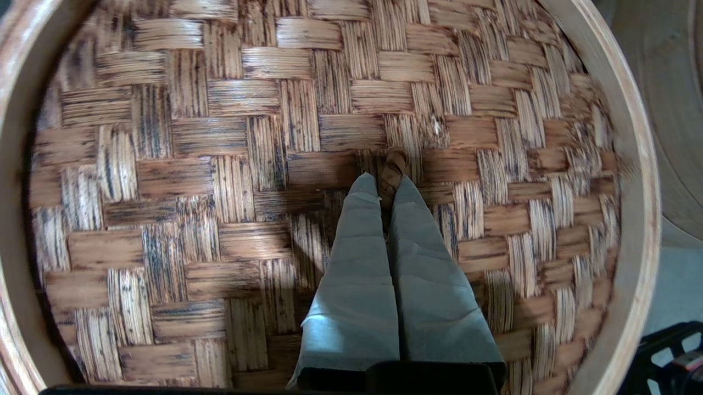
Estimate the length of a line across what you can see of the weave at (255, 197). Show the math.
Actual size: about 25.1 cm
Edges: (27, 197), (619, 197)
Size in the image = 619 - 27 = 592 px
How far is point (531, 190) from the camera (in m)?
0.16
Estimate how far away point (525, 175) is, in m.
0.16
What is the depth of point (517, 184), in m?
0.16
